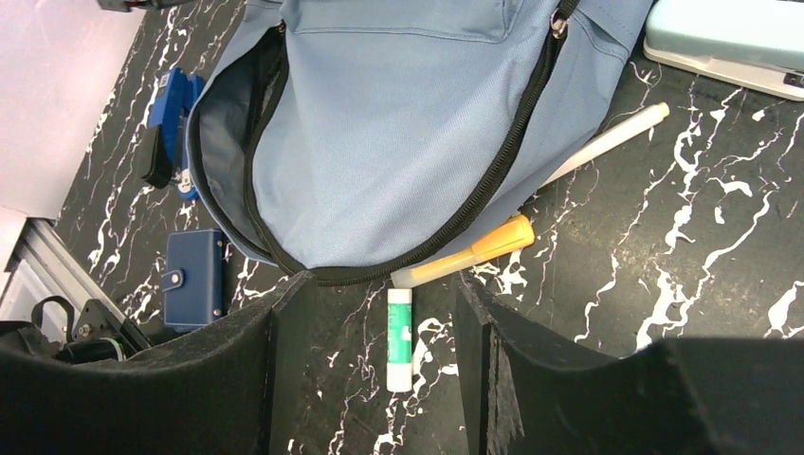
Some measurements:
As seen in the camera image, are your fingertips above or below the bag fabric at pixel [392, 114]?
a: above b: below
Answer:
b: below
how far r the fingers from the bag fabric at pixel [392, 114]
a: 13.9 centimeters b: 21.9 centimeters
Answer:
a: 13.9 centimeters
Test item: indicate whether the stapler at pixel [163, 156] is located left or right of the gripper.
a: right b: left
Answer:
b: left
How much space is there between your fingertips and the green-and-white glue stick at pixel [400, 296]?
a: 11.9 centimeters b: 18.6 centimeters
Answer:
b: 18.6 centimeters
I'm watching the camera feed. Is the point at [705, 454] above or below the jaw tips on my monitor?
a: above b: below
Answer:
b: below
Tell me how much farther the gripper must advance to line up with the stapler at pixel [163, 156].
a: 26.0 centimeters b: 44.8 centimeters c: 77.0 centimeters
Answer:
a: 26.0 centimeters
